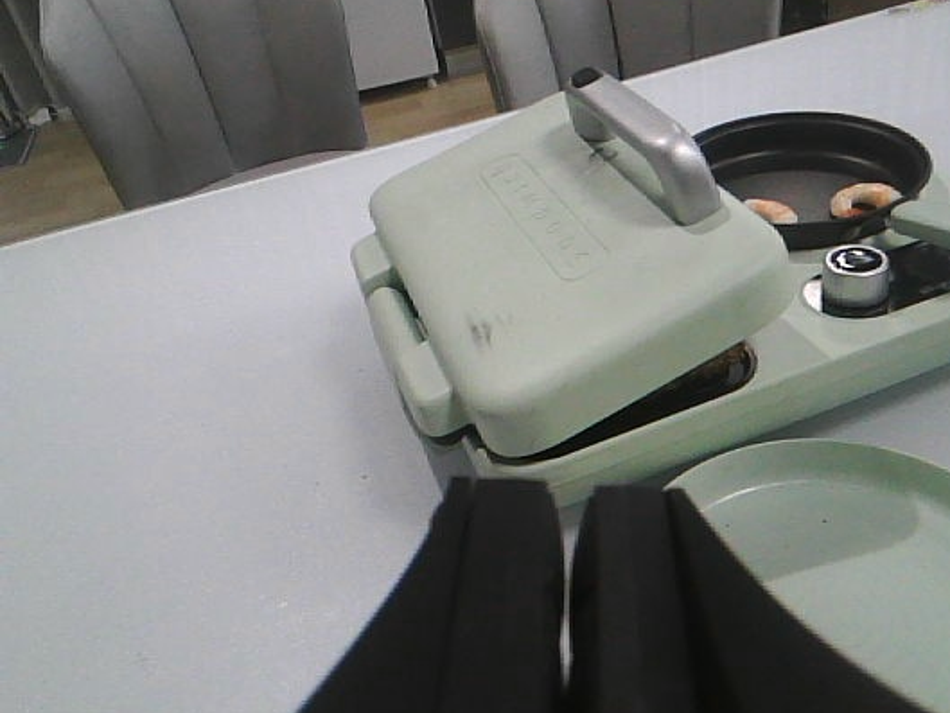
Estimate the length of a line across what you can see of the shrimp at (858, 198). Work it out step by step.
Actual size ≈ 4.1 cm
Opposite edges: (829, 208), (892, 187)
Size in pixels = sqrt((892 - 829)^2 + (208 - 187)^2) = 66 px
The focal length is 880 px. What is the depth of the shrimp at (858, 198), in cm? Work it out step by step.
Depth = focal length * actual size / size in pixels = 880 * 4.1 / 66 = 54.7 cm
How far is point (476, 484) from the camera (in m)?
0.110
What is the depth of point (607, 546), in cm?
9.9
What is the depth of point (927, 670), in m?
0.346
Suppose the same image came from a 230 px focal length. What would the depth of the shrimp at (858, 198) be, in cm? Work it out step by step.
Depth = focal length * actual size / size in pixels = 230 * 4.1 / 66 = 14.3 cm
